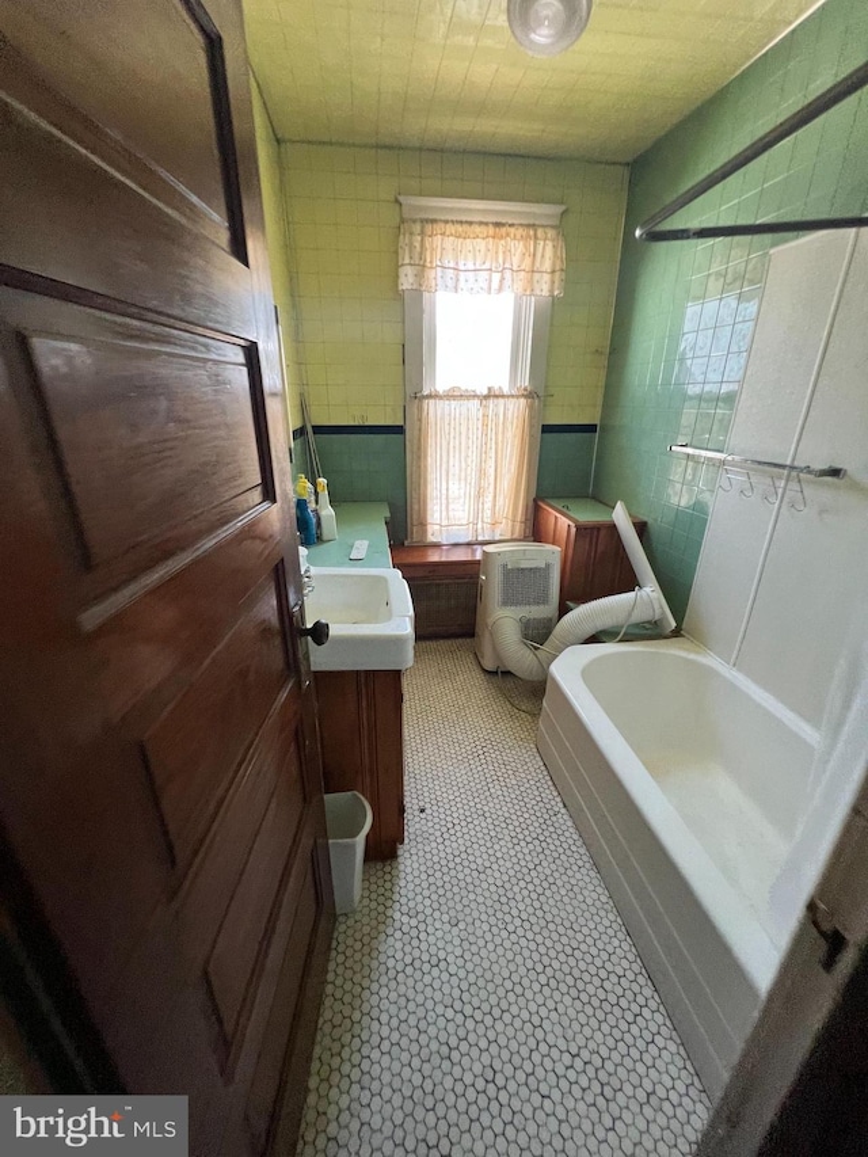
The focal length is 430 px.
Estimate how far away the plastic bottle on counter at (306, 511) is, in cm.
173.6
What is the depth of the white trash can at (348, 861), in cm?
122.4
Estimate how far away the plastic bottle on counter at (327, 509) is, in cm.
183.8
